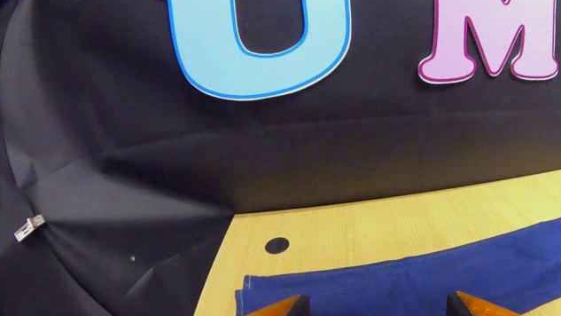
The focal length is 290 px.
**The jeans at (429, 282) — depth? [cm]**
around 37.5 cm

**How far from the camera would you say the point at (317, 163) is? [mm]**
around 563 mm

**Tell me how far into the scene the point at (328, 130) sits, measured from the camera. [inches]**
around 20.1 in

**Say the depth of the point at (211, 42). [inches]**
around 16.6 in

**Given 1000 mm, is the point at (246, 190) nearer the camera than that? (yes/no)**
yes

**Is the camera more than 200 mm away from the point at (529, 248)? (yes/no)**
yes

